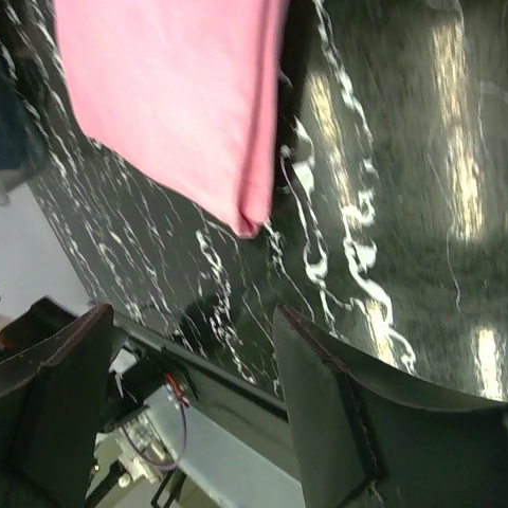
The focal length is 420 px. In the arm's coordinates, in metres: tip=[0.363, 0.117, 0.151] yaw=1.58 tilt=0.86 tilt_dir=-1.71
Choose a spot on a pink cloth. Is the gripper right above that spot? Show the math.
Pink cloth: pixel (173, 78)
Spot straight below the gripper: (393, 174)
Offset right in the image ≈ -0.145 m
Offset up in the image ≈ 0.017 m
Image right, in the arm's axes = (cos(yaw), sin(yaw)) = (cos(1.58), sin(1.58)) = (-0.009, 1.000)
Image up, in the arm's axes = (-sin(yaw), cos(yaw)) = (-1.000, -0.009)
Move = offset right × image right + offset up × image up = -0.145 × (-0.009, 1.000) + 0.017 × (-1.000, -0.009) = (-0.016, -0.145) m
New position = tip + move = (0.363, 0.117) + (-0.016, -0.145) = (0.347, -0.028) m
Length of the move = √((-0.016)² + (-0.145)²) = 0.146 m
Lined up (within 0.02 m)? 0.146 ≥ 0.02, so no
